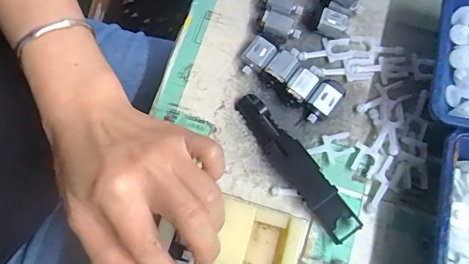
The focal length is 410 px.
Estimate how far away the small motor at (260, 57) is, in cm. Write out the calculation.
Endpoints: (268, 41), (244, 72)
Physical size ≈ 3.0 cm
Size in the image = √((268 − 244)² + (72 − 41)²) = 39 px
Distance = focal length × physical size / size in the image = 410 × 3.0 / 39 = 31.5 cm
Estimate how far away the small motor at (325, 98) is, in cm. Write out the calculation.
Endpoints: (338, 82), (307, 120)
Physical size ≈ 3.5 cm
Size in the image = √((338 − 307)² + (120 − 82)²) = 49 px
Distance = focal length × physical size / size in the image = 410 × 3.5 / 49 = 29.3 cm
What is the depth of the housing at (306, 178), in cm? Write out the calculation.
Endpoints: (241, 97), (352, 234)
Physical size ≈ 12.2 cm
Size in the image = √((352 − 241)² + (234 − 97)²) = 176 px
Distance = focal length × physical size / size in the image = 410 × 12.2 / 176 = 28.4 cm
